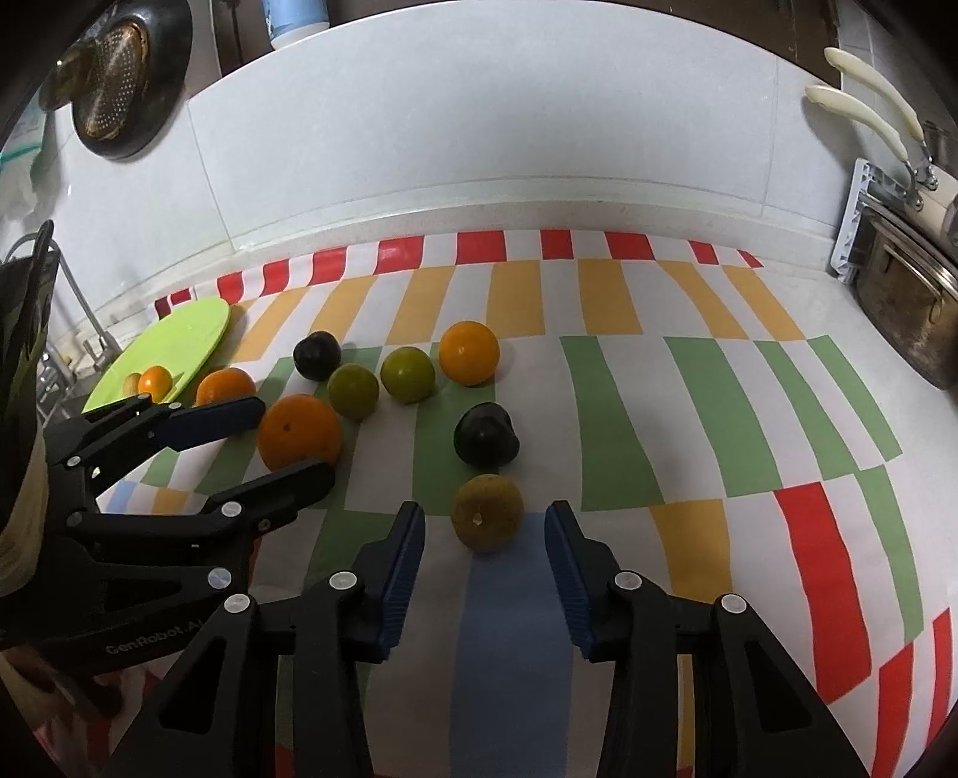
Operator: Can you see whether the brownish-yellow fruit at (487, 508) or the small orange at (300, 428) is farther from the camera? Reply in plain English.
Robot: Checking the brownish-yellow fruit at (487, 508) against the small orange at (300, 428), the farther from the camera turns out to be the small orange.
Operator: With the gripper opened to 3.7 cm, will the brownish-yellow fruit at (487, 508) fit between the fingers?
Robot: yes
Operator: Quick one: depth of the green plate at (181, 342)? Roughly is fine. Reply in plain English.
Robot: The z-distance from the camera to the green plate at (181, 342) is 27 cm.
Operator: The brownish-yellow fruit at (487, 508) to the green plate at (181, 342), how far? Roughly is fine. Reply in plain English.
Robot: The straight-line distance between the brownish-yellow fruit at (487, 508) and the green plate at (181, 342) is 36 cm.
